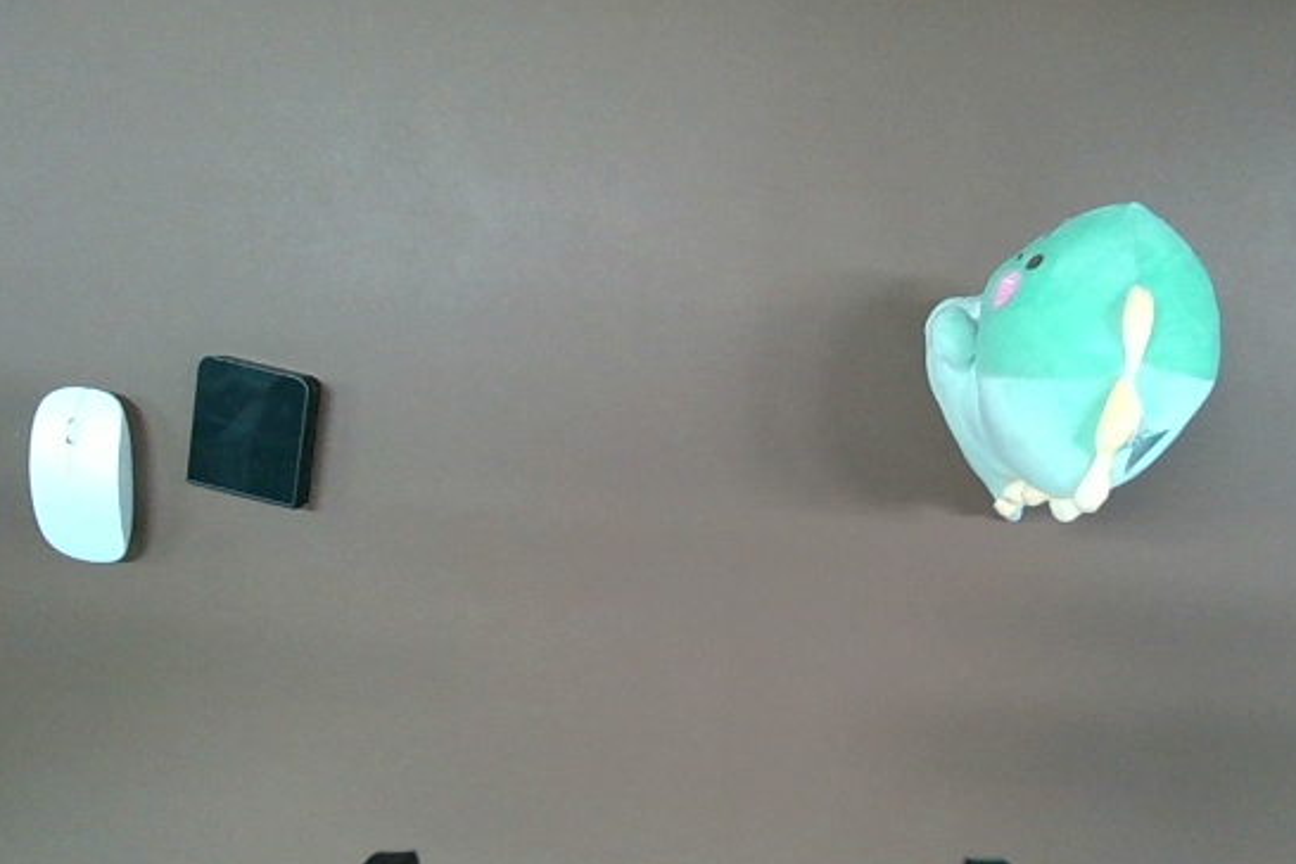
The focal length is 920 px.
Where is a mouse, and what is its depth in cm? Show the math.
Position in the image: (84, 473)
Edge pixels: (81, 388), (81, 561)
Apparent size = 561 - 388 = 173 px
Actual size ≈ 11.3 cm
Depth = focal length · actual size / apparent size = 920 · 11.3 / 173 = 60.1 cm
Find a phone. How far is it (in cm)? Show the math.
Position in the image: (252, 433)
Edge pixels: (247, 498), (261, 363)
Apparent size = √((261 - 247)² + (498 - 363)²) = 136 px
Actual size ≈ 8.6 cm
Depth = focal length · actual size / apparent size = 920 · 8.6 / 136 = 58.2 cm
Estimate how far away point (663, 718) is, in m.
0.606
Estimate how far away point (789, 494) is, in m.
0.575
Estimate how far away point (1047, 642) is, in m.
0.581
